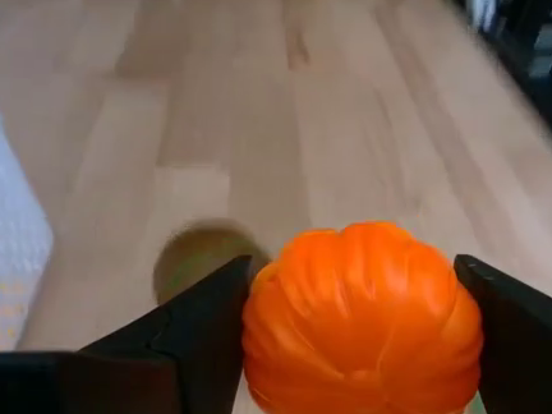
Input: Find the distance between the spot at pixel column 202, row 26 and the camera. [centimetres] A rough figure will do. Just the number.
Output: 39
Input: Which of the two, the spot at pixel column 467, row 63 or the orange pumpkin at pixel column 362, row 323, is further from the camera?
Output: spot at pixel column 467, row 63
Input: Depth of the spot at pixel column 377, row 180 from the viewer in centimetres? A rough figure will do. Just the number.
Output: 26
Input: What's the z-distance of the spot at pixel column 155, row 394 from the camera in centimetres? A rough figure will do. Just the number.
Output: 6
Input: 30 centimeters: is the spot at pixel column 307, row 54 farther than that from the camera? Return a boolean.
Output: True
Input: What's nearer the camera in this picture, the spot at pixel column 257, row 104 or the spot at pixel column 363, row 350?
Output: spot at pixel column 363, row 350
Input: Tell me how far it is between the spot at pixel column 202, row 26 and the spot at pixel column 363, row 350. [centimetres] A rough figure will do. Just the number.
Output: 38
